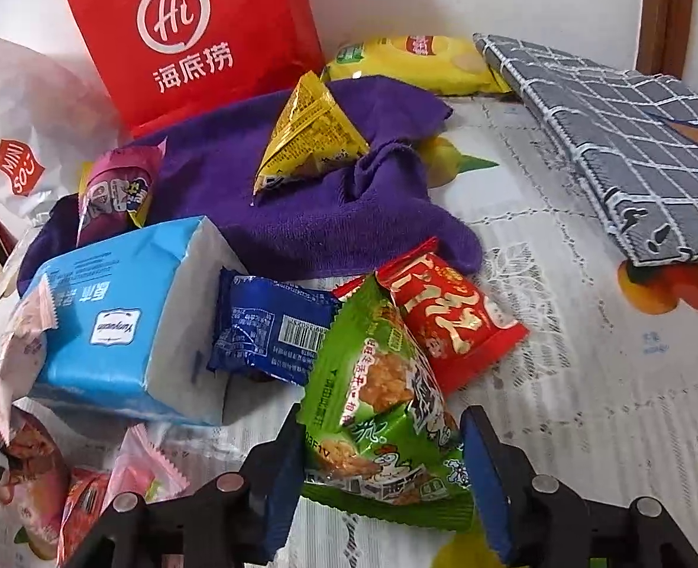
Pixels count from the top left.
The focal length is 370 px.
Query: Work out how far the point at [511, 58] is from the point at [142, 445]. Report lengths in meters. Leave out the unit.
Result: 0.369
Query: Work out how far the green snack packet at [381, 410] is from the point at [456, 246]. Report lengths in meters. Leave out the unit.
Result: 0.114
Query: Work out how far the point at [339, 259] is from the point at [222, 273]. Report lengths in meters. Leave out the unit.
Result: 0.058
Query: Work out how far the point at [660, 180] is from the point at [585, 356]. Report lengths in meters. Leave out the unit.
Result: 0.142
Query: Is it more than 0.04 metres from the camera to the green snack packet at [381, 410]? Yes or no?
Result: Yes.
Query: The point at [456, 246] and the point at [585, 356]: which of them is farther from the lens?
Result: point at [456, 246]
Query: Distance of the point at [339, 259] from the lens (meters)? Leave out the unit.
Result: 0.185
